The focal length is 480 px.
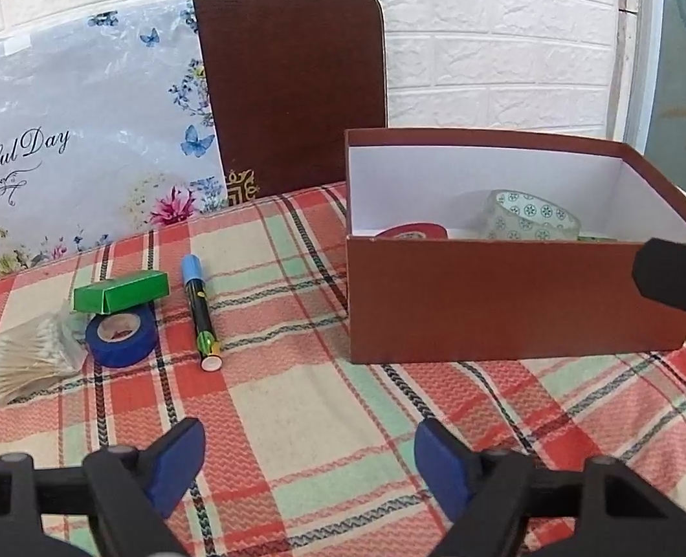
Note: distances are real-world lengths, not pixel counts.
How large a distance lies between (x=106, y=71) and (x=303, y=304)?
0.301m

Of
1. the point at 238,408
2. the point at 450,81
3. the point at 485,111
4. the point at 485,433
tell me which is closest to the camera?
the point at 485,433

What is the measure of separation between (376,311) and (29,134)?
15.14 inches

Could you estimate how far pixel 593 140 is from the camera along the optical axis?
40.1cm

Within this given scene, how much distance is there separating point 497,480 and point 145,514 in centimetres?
6.2

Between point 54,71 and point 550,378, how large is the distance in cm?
50.6

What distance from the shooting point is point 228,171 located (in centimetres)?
51.1

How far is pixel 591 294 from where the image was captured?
0.284 metres

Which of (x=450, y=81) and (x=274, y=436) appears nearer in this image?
(x=274, y=436)

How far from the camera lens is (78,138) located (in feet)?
1.383

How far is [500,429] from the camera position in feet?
0.868

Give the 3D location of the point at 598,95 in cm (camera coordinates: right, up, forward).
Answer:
(43.8, 31.7, 70.1)

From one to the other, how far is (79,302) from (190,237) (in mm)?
146

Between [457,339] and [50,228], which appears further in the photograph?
[50,228]

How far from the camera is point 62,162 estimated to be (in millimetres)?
424

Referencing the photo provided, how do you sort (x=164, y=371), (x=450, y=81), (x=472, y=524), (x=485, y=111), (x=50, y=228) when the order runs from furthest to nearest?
(x=485, y=111) > (x=450, y=81) > (x=50, y=228) > (x=164, y=371) > (x=472, y=524)

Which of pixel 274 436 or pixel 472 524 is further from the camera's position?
pixel 274 436

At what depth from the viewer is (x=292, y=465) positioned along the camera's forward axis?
257 millimetres

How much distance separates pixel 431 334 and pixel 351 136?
0.190 m

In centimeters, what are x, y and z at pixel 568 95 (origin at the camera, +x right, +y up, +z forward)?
(36.4, 29.7, 67.7)

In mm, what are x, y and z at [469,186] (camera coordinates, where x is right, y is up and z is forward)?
(117, 85, 431)

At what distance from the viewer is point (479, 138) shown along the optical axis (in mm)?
406

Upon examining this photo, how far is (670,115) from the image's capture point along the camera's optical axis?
76.9cm
